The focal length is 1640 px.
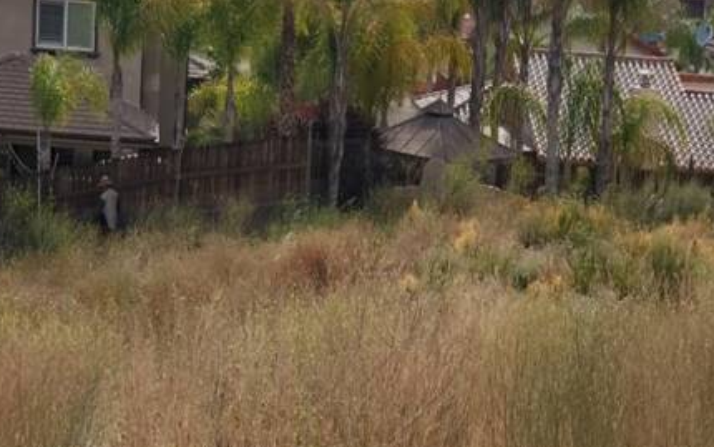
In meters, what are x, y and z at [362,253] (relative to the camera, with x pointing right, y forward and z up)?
(0.06, 16.52, -0.30)

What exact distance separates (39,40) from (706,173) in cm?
1422

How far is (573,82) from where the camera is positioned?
3142cm

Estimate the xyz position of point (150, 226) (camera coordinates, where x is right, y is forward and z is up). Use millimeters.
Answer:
(-2748, 21737, -44)

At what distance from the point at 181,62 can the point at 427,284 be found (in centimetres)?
1315

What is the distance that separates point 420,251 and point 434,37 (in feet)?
32.7

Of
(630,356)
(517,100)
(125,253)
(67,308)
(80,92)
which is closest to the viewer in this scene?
(630,356)

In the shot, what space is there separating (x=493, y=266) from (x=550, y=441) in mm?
7804

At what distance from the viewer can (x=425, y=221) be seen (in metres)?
20.7

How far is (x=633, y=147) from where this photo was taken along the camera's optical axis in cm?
3023

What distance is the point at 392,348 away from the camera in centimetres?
847

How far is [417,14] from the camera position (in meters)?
24.8

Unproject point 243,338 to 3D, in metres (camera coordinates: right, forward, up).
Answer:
(-0.67, 9.63, -0.67)

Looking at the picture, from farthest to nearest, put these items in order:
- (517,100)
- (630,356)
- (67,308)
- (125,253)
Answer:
(517,100) > (125,253) > (67,308) > (630,356)

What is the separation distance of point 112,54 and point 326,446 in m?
19.8

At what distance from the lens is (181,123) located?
26.4 meters

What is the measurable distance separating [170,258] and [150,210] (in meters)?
5.39

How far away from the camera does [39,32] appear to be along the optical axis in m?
27.2

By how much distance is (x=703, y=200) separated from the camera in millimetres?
26313

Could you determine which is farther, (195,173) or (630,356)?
(195,173)

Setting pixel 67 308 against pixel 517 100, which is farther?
pixel 517 100

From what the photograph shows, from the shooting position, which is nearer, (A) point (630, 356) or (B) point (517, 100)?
(A) point (630, 356)

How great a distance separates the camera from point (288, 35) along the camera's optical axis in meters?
24.8
